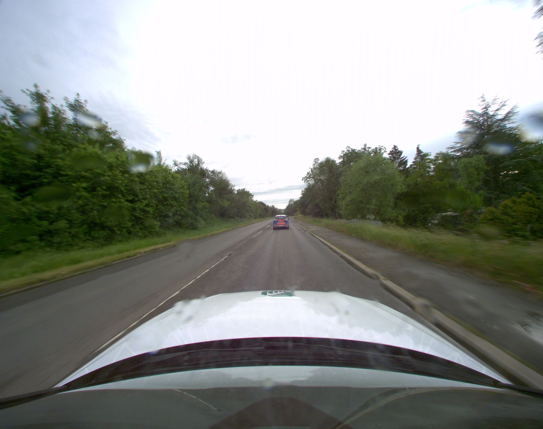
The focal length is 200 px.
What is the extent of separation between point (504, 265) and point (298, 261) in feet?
15.0

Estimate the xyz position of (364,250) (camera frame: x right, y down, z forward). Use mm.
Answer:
(3450, 1393, 7828)

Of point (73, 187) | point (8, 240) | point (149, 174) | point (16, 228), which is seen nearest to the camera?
point (8, 240)

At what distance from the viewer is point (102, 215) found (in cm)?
1184

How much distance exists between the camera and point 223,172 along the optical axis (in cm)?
4189

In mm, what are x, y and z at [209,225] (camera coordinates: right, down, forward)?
(-8618, 1507, 26458)

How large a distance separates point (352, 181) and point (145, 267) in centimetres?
1542

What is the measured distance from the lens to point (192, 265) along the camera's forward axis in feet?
21.4

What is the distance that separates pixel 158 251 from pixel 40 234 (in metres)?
4.98

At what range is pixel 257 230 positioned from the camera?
2065 centimetres

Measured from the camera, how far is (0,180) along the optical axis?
1168cm

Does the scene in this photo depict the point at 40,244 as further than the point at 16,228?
Yes

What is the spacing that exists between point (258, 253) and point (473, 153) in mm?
23744

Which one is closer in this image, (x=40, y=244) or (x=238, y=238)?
(x=40, y=244)

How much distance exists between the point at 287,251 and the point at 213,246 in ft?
15.4

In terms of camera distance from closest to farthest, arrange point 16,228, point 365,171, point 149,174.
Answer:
point 16,228 < point 149,174 < point 365,171

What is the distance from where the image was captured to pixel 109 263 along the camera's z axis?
24.8 ft

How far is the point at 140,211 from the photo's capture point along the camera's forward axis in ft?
49.6

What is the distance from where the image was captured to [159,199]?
1783cm

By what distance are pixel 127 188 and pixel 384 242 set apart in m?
15.9

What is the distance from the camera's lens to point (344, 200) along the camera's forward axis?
1893cm

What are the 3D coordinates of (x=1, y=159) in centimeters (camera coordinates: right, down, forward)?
(-1359, -266, 1008)

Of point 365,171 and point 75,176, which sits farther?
point 365,171
